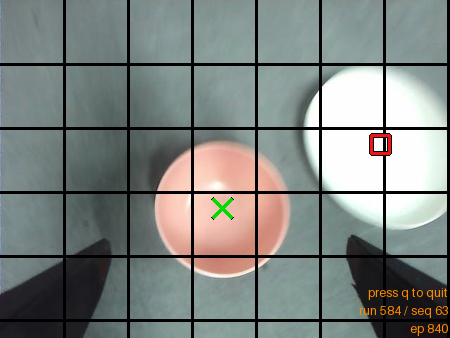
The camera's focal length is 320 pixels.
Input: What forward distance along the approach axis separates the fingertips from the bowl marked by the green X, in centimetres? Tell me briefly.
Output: Estimated 20.1 centimetres.
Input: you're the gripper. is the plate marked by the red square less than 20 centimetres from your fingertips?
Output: no
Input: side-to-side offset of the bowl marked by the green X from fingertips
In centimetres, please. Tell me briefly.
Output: Should be 0.9 centimetres to the left.
